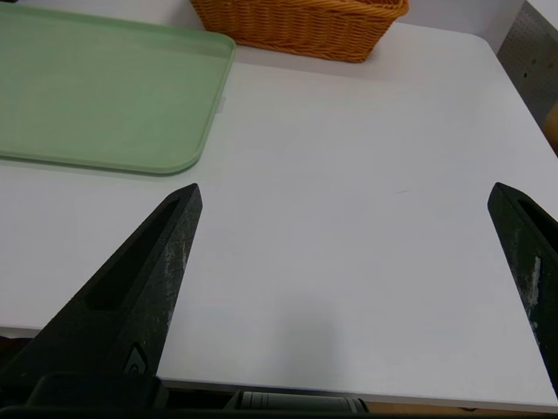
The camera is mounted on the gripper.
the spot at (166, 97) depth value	424 millimetres.
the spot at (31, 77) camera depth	428 millimetres.
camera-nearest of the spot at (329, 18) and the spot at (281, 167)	The spot at (281, 167).
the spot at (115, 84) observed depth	432 millimetres.
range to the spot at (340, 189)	353 millimetres.
